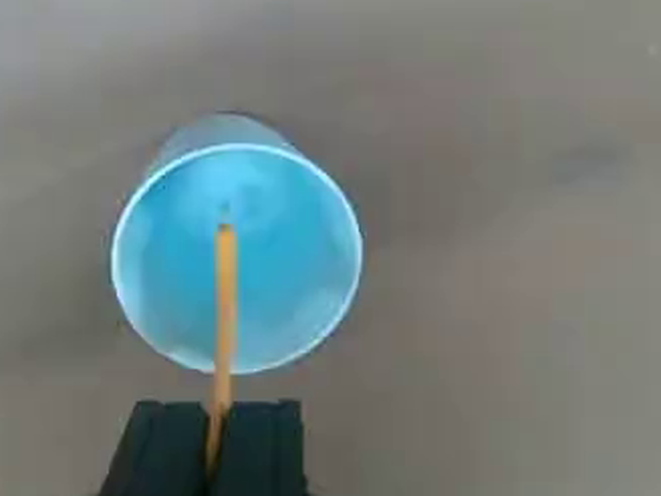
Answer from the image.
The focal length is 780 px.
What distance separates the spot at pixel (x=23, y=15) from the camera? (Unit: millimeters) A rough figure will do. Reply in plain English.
272 mm.
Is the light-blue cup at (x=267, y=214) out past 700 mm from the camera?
no
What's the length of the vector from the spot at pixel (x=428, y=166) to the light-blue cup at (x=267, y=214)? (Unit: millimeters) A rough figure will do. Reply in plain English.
Approximately 70 mm.
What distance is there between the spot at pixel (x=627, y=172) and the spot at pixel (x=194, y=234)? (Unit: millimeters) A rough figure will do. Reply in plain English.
About 186 mm, straight-line.
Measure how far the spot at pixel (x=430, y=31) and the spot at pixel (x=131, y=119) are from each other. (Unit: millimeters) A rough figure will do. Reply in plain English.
approx 121 mm
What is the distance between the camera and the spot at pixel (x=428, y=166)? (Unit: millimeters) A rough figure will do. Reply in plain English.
The spot at pixel (x=428, y=166) sits about 323 mm away.
